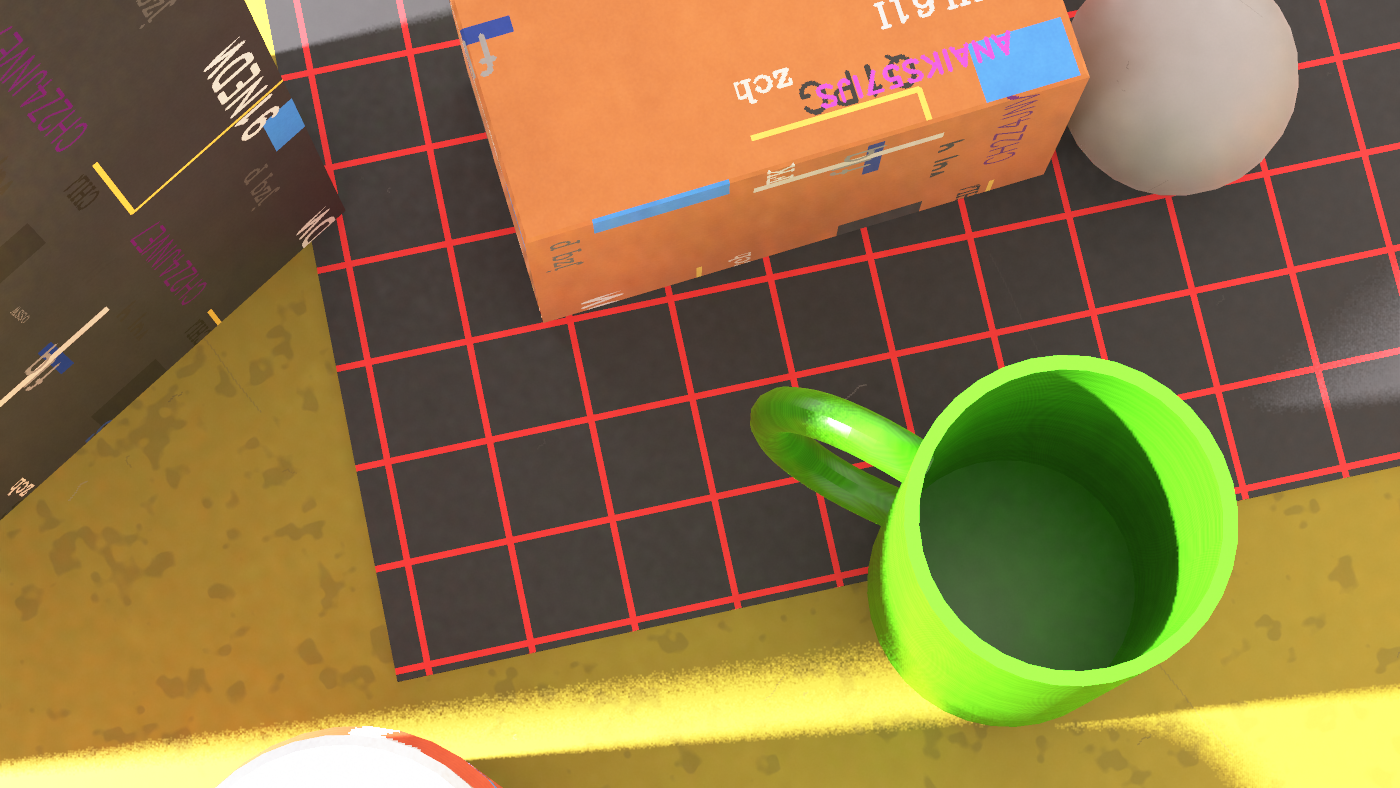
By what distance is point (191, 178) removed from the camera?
56.9cm

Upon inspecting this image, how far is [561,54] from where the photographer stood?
0.59 meters

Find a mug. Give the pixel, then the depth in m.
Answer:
(1026,530), 0.650 m

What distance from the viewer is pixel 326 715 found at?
25.40 inches

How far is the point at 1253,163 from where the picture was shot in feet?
2.09

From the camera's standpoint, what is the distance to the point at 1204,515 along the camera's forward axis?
55.8cm

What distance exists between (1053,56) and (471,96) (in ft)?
0.51

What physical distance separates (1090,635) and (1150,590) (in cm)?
2.7

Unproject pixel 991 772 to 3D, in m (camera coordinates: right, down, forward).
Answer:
(0.069, 0.090, 0.643)

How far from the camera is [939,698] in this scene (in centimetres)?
62.9

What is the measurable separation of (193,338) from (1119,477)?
0.22 meters

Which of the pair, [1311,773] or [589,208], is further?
[1311,773]

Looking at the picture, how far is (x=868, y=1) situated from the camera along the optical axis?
59.5 cm

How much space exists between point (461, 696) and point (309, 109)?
151mm

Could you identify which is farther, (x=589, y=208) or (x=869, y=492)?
(x=869, y=492)

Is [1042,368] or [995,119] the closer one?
[1042,368]

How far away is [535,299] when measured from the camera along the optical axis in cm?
66.4

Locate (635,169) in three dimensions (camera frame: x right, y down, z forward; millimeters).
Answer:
(-14, -49, 588)
